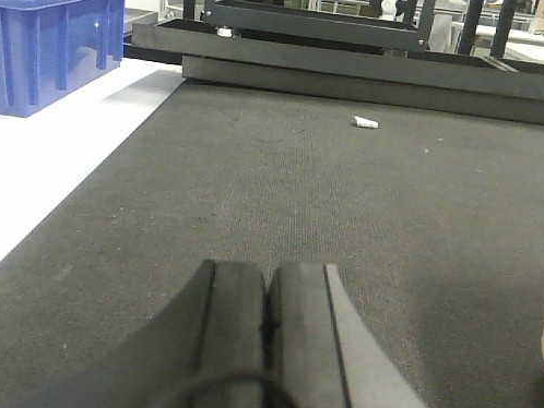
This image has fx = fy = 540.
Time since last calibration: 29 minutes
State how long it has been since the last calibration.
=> 29 minutes
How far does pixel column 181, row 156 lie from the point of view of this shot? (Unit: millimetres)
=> 620 millimetres.
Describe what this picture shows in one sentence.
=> A gripper points out over a mostly bare dark surface, with a small white scrap on it, a blue plastic bin at the upper left and a dark frame along the back.
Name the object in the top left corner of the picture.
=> A blue plastic bin
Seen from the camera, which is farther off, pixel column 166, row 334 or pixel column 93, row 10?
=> Pixel column 93, row 10.
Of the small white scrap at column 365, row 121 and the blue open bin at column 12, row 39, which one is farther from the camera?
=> The small white scrap.
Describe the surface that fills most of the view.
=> A flat, dark grey, mat-like surface
